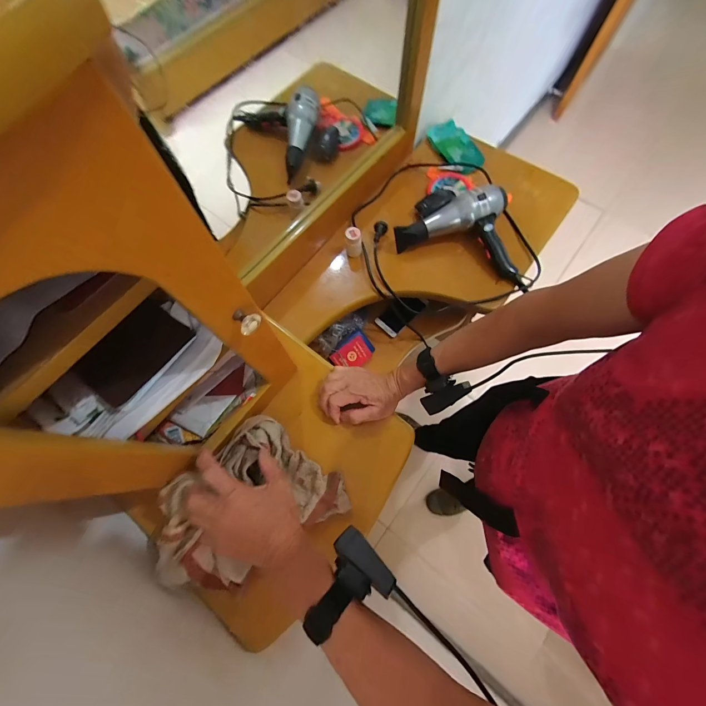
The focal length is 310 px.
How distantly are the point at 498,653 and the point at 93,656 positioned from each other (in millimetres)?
1118

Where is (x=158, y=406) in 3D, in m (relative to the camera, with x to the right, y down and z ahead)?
(-0.214, 0.059, 0.343)

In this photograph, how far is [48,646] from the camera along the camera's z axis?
27.3 centimetres

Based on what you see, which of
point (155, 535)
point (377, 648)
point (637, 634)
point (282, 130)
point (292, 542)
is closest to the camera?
point (637, 634)

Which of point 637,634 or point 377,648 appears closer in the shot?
point 637,634

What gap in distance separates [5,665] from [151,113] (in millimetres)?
2500

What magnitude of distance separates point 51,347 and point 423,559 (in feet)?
4.15

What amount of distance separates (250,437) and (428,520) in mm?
1024

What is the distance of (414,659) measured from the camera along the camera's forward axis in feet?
0.92

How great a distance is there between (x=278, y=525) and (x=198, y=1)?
8.563ft

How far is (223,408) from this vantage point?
46.6 cm

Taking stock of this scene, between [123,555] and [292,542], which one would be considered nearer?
[292,542]

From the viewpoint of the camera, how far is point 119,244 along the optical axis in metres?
0.17

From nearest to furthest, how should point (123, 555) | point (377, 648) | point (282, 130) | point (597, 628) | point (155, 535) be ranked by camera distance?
1. point (597, 628)
2. point (377, 648)
3. point (123, 555)
4. point (155, 535)
5. point (282, 130)

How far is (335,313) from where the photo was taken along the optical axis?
70.9 cm

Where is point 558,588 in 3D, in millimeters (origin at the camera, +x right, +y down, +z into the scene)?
(156, 179, 237)

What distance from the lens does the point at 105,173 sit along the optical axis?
0.15 m

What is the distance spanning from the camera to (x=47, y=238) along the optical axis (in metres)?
0.14

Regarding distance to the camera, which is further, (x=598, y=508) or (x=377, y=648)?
(x=377, y=648)

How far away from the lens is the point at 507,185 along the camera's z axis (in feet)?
2.51

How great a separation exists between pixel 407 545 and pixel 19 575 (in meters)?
1.12

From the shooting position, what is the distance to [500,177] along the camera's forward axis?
30.07 inches

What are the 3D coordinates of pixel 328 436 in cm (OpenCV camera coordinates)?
(-3.8, 13.2, 49.4)
